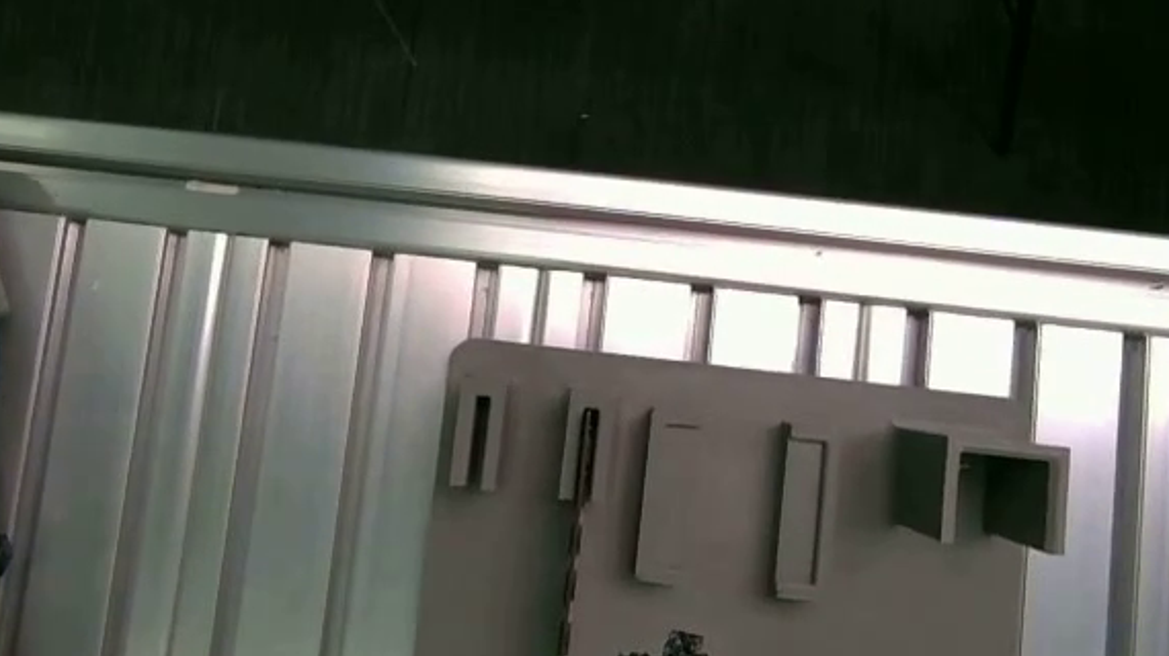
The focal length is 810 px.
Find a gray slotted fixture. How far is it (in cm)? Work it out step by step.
Position in the image: (835, 529)
Opposite edges: (426, 548), (1022, 590)
Size in pixels = √((1022 − 426)² + (590 − 548)²) = 597 px
Real size ≈ 21.1 cm
Distance = focal length × real size ÷ size in pixels = 810 × 21.1 ÷ 597 = 28.6 cm
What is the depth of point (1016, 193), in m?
1.068
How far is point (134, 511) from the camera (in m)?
0.292
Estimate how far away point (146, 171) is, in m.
0.301
